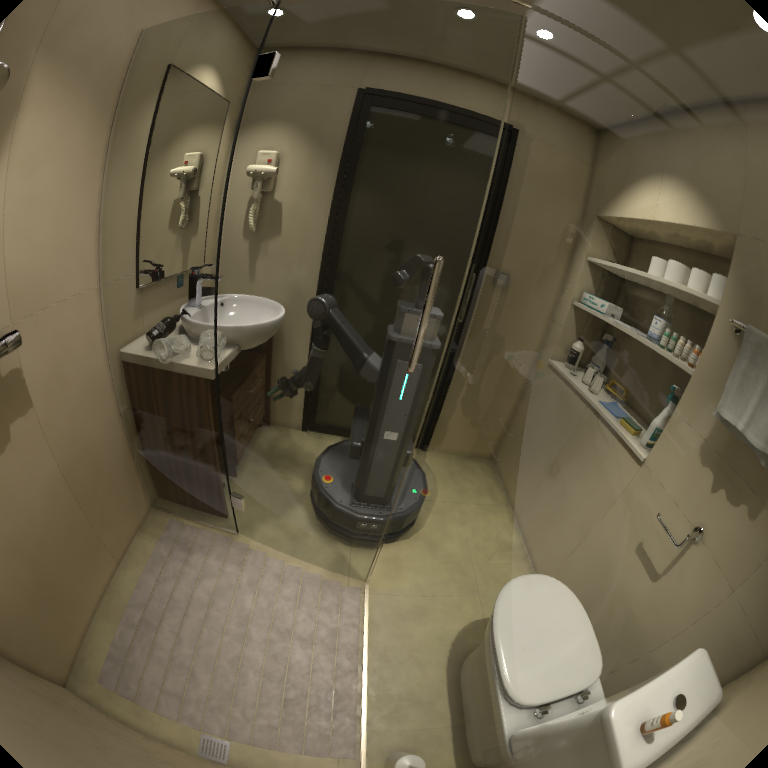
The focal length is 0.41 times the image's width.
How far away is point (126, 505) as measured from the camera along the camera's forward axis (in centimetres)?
96.8

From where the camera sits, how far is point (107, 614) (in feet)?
2.146

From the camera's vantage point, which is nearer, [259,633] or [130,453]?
[259,633]

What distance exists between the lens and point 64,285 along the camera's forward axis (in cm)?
54.2

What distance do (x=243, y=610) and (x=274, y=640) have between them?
0.171 metres

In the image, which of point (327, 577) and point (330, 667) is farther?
point (327, 577)

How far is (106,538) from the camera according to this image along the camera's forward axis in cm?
80.5

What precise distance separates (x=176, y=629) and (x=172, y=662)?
142mm

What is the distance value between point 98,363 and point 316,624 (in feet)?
4.057

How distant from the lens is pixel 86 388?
2.365 feet

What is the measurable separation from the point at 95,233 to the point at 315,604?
5.027 feet

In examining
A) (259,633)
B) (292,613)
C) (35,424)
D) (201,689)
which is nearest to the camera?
(35,424)

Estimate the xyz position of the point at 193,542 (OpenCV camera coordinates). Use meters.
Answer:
(-0.847, 0.705, 1.114)

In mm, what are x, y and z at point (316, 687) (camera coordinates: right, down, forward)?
(-233, 1050, 723)

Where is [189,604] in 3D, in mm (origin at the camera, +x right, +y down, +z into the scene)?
(-756, 857, 860)

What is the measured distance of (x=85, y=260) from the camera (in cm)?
60.1

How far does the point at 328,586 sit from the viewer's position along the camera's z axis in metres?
1.122

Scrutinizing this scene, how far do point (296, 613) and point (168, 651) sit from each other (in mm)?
544

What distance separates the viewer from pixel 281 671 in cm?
74.8

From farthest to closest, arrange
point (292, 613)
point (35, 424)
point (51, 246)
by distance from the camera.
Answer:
point (292, 613), point (35, 424), point (51, 246)

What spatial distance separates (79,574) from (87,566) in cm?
5.6

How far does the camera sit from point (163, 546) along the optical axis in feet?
3.391

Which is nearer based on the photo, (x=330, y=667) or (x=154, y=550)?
(x=330, y=667)
